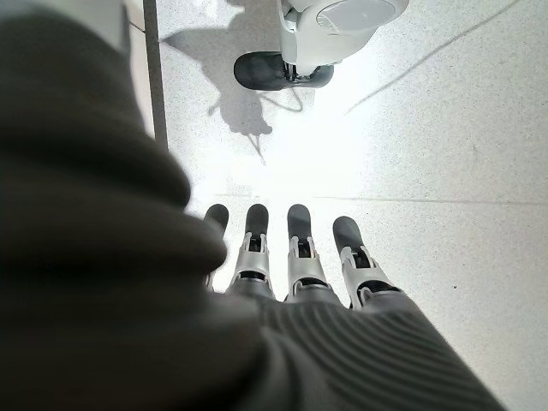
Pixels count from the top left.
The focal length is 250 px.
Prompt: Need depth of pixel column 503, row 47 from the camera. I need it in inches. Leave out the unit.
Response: 15.5

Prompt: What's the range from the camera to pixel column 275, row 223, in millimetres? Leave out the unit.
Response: 548

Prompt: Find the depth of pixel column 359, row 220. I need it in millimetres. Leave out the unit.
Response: 511

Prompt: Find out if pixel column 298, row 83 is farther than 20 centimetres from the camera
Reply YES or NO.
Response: YES.

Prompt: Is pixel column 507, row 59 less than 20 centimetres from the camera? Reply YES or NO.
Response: NO.

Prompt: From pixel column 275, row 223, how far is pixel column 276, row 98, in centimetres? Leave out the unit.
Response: 24.8

